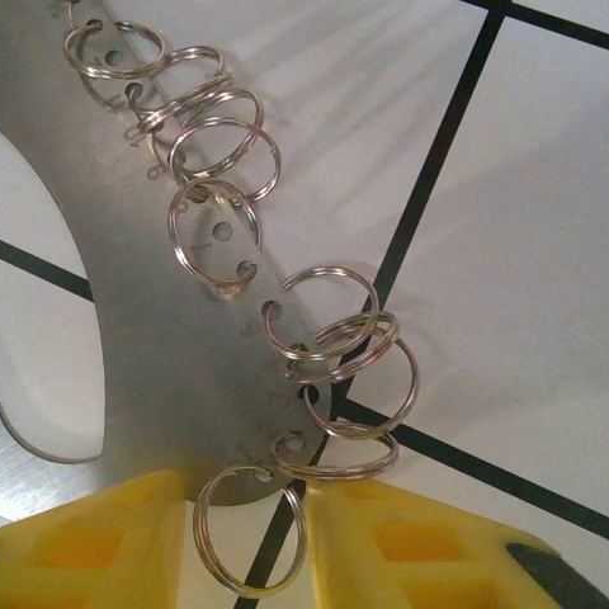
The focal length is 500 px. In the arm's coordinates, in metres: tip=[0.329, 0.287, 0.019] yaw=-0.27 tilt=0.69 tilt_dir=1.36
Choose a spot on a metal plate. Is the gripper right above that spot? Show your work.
Metal plate: at (199, 399)
Where the gripper would land: (247, 490)
Error right in the picture ~ -0.009 m
Error up in the picture ~ 0.018 m
Picture right, in the arm's axes = (cos(yaw), sin(yaw)) = (cos(-0.27), sin(-0.27)) = (0.964, -0.267)
Picture up, in the arm's axes = (-sin(yaw), cos(yaw)) = (0.267, 0.964)
Move = error right * picture right + error up * picture up = -0.009 * (0.964, -0.267) + 0.018 * (0.267, 0.964) = (-0.004, 0.020) m
Goal = tip + move = (0.329, 0.287) + (-0.004, 0.020) = (0.325, 0.307) m
Distance to move = sqrt((-0.004)**2 + 0.020**2) = 0.02040 m
Lined up (within 0.02 m)? 0.02040 >= 0.02, so no
